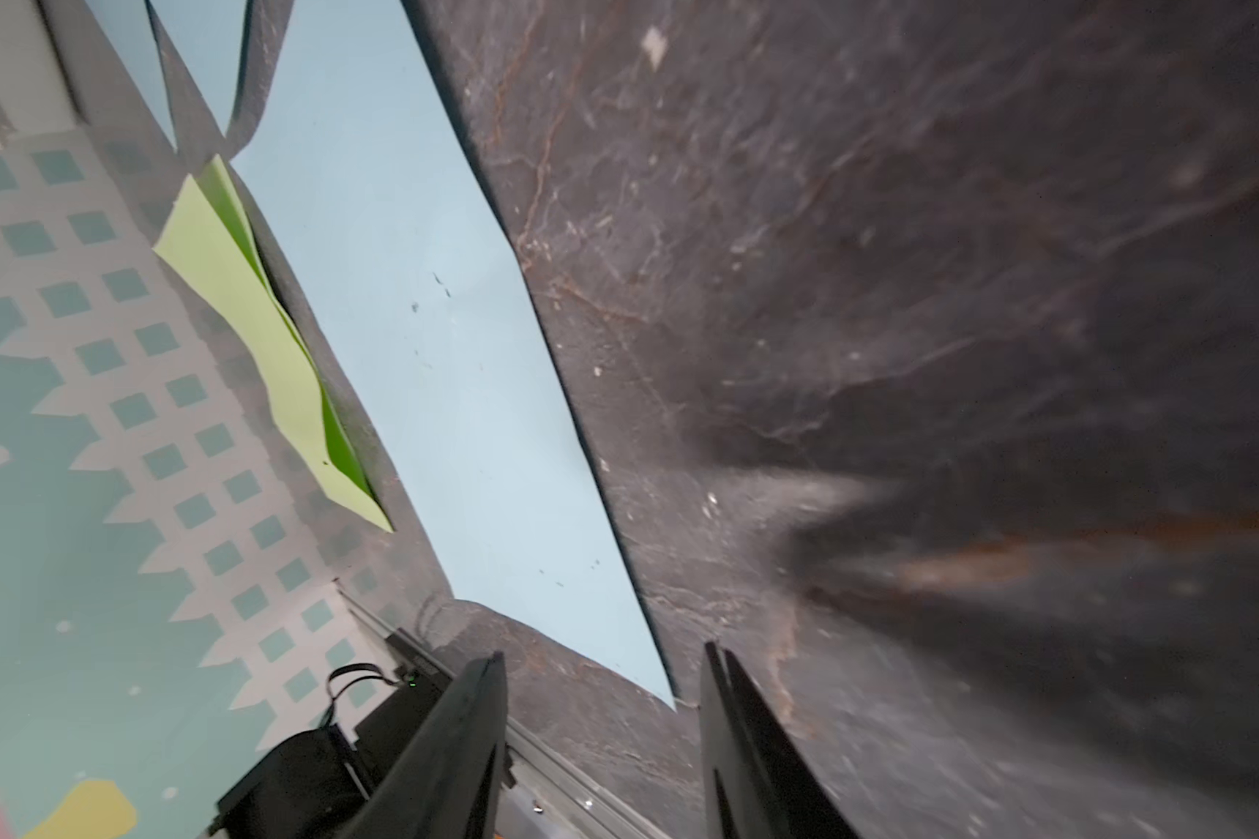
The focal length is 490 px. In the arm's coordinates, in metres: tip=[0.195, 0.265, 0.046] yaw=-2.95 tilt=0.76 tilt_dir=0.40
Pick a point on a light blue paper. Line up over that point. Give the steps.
Light blue paper: at (354, 168)
Where the gripper would land: (704, 572)
Gap right in the image ≈ -0.133 m
Gap up in the image ≈ 0.069 m
Image right, in the arm's axes = (cos(yaw), sin(yaw)) = (cos(-2.95), sin(-2.95)) = (-0.982, -0.190)
Image up, in the arm's axes = (-sin(yaw), cos(yaw)) = (0.190, -0.982)
Move = gap right × image right + gap up × image up = -0.133 × (-0.982, -0.190) + 0.069 × (0.190, -0.982) = (0.144, -0.042) m
Goal = tip + move = (0.195, 0.265) + (0.144, -0.042) = (0.339, 0.223) m
Length of the move = √(0.144² + (-0.042)²) = 0.150 m
Lined up before the move (within 0.02 m)? 0.150 ≥ 0.02, so no
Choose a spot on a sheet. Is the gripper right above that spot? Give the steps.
Sheet: at (208, 241)
Where the gripper would land: (704, 572)
Gap right in the image ≈ -0.323 m
Gap up in the image ≈ 0.012 m
Image right, in the arm's axes = (cos(yaw), sin(yaw)) = (cos(-2.95), sin(-2.95)) = (-0.982, -0.190)
Image up, in the arm's axes = (-sin(yaw), cos(yaw)) = (0.190, -0.982)
Move = gap right × image right + gap up × image up = -0.323 × (-0.982, -0.190) + 0.012 × (0.190, -0.982) = (0.319, 0.050) m
Goal = tip + move = (0.195, 0.265) + (0.319, 0.050) = (0.514, 0.315) m
Length of the move = √(0.319² + 0.050²) = 0.323 m
Lined up (within 0.02 m)? 0.323 ≥ 0.02, so no
